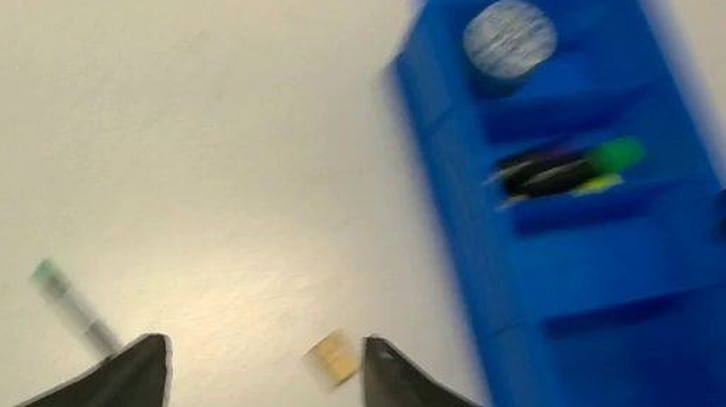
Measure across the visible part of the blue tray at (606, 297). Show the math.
True span ≈ 20.2 cm
Edge pixels: (448, 244), (718, 164)
Span in pixels = √((718 − 448)² + (244 − 164)²) = 282 px
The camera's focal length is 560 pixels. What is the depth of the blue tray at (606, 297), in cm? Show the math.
Distance from the camera = focal length × true span / span in pixels = 560 × 20.2 / 282 = 40.1 cm
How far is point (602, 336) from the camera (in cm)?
43.7
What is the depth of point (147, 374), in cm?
13.0
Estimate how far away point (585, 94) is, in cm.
44.5
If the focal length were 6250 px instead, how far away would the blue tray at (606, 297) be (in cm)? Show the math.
Distance from the camera = focal length × true span / span in pixels = 6250 × 20.2 / 282 = 447.7 cm
